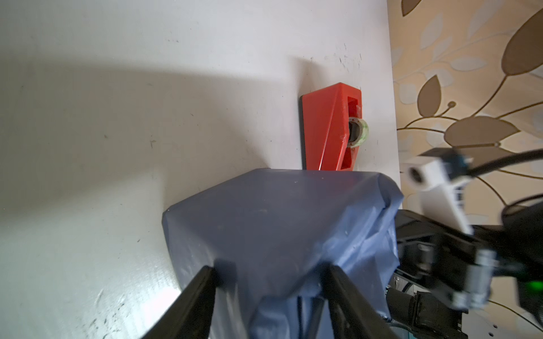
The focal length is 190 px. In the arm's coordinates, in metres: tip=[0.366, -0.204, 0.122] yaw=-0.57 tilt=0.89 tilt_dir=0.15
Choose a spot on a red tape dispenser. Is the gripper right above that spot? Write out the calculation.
Red tape dispenser: at (326, 128)
Where the gripper would land: (270, 275)
Offset right in the image ≈ 0.151 m
Offset up in the image ≈ 0.109 m
Image right, in the arm's axes = (cos(yaw), sin(yaw)) = (cos(-0.57), sin(-0.57)) = (0.842, -0.540)
Image up, in the arm's axes = (-sin(yaw), cos(yaw)) = (0.540, 0.842)
Move = offset right · image right + offset up · image up = 0.151 · (0.842, -0.540) + 0.109 · (0.540, 0.842) = (0.186, 0.010) m
Target = tip + move = (0.366, -0.204) + (0.186, 0.010) = (0.552, -0.194) m
Distance to move = √(0.186² + 0.010²) = 0.186 m
Lined up (within 0.02 m)? 0.186 ≥ 0.02, so no
